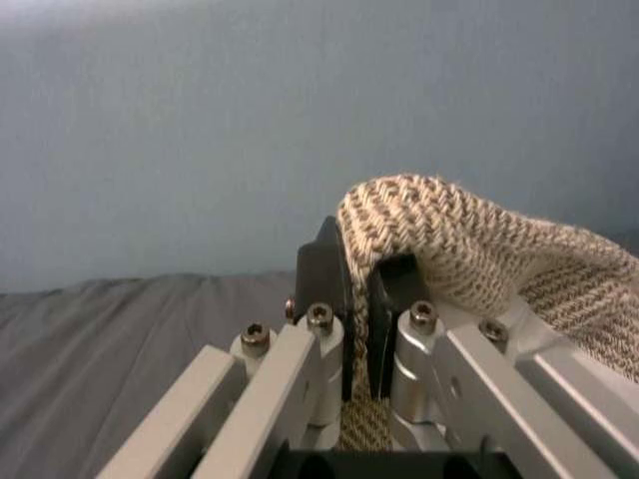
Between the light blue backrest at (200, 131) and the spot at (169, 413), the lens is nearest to the spot at (169, 413).
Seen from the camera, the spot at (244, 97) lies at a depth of 19.3 inches.
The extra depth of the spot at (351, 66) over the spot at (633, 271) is 13.5 inches.
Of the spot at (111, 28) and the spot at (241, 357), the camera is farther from the spot at (111, 28).
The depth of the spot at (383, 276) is 4.1 inches.
